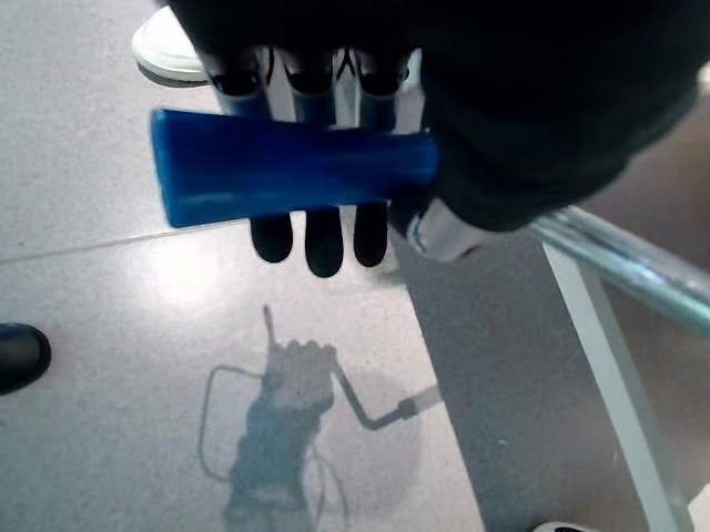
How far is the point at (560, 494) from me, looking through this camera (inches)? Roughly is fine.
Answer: 19
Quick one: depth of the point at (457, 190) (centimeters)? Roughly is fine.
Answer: 8
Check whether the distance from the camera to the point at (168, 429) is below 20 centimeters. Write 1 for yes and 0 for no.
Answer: 0
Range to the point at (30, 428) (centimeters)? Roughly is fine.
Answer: 34
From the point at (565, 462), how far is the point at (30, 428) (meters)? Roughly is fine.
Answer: 0.64
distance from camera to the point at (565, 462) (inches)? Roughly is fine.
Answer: 20
